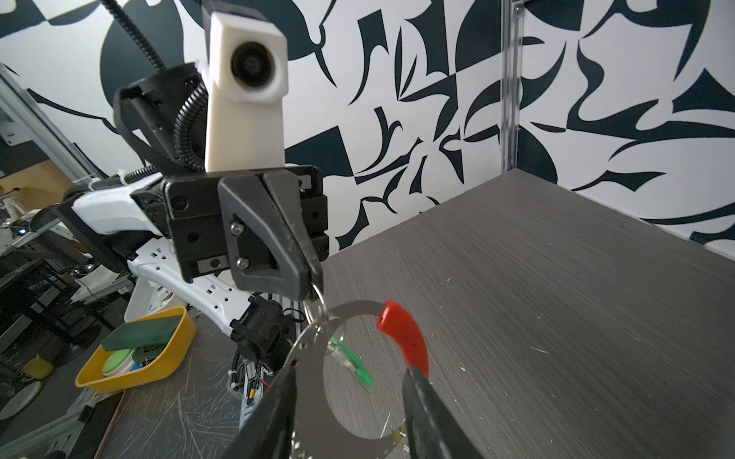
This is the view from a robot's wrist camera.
How much farther away does the surface at x=412, y=130 sit than the surface at x=563, y=352 in inches? No need to be exact.
13 inches

What distance is the surface at x=192, y=82 from the camera at in inches? No need to be exact.
8 inches

What's the depth of the surface at x=602, y=241 in this frame in inches? No need to be exact.
20 inches

What's the depth to the surface at x=70, y=434 in inches? No need to be exact.
22 inches

From the camera, how far is the surface at x=272, y=131 in inches? No need to be exact.
6 inches

